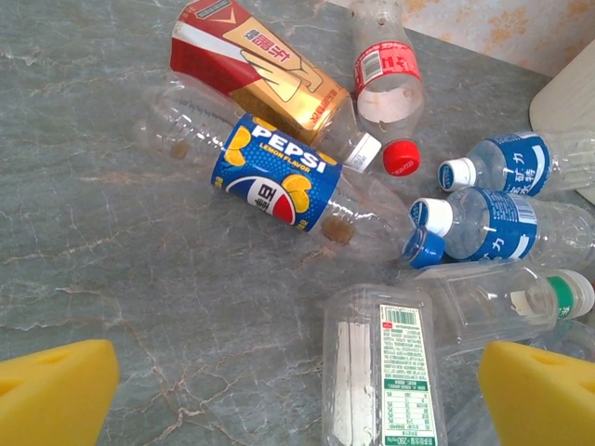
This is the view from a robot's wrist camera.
Q1. Which horizontal direction does the Pepsi bottle at (280, 181) take toward the green-and-white label in this image, right or left?
A1. right

Q2. To reach the green-and-white label, does the brown bottle at (256, 75) need to go left or right, judging by the image?
A2. right

Q3. Vertical direction only, in the image: which way is the green-and-white label from the Pepsi bottle at (280, 181), up or down?
A3. down

Q4. Using the brown bottle at (256, 75) as the anchor, which vertical direction in the image is the green-and-white label? Answer up or down.
A4. down

